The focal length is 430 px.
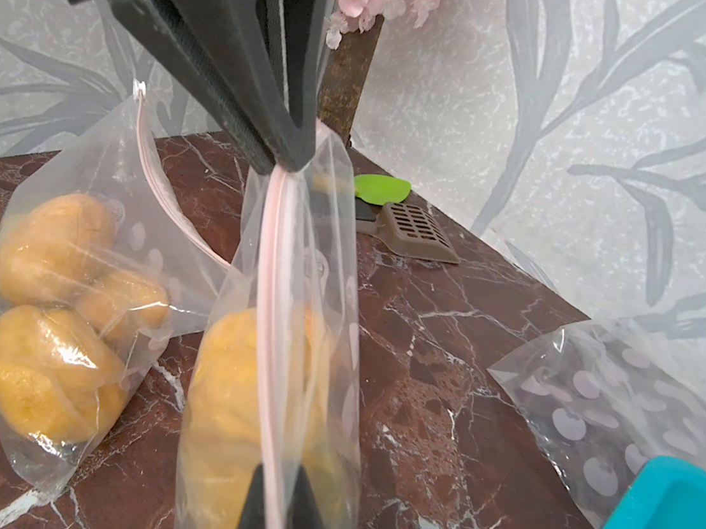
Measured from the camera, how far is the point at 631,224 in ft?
1.857

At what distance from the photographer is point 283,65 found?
15.3 centimetres

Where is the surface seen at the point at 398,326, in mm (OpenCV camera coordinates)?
(41, 57, 461)

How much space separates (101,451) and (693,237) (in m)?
0.607

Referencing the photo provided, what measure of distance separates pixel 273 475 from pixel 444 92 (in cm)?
65.8

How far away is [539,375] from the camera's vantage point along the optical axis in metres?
0.455

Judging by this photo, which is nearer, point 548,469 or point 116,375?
point 116,375

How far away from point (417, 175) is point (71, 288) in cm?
57.6

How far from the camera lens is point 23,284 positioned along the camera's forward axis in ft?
0.768

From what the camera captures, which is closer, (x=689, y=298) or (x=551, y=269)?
(x=689, y=298)

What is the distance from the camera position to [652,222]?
0.553 m

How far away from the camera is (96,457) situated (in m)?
0.267

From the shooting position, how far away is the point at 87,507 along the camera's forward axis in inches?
9.74

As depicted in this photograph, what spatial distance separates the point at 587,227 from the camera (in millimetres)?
595

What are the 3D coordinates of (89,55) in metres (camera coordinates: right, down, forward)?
(-0.356, -0.265, 0.512)

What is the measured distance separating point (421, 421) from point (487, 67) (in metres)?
0.458

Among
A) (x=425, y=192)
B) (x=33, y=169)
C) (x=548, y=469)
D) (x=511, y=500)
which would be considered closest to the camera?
(x=511, y=500)

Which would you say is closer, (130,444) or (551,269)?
(130,444)

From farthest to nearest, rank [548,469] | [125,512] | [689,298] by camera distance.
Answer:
[689,298] → [548,469] → [125,512]

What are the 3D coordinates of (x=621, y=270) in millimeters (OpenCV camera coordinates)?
(312, 4, 584)

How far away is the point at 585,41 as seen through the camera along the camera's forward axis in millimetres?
540

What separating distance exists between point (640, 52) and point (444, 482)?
18.35 inches

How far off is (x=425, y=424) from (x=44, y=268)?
0.312m
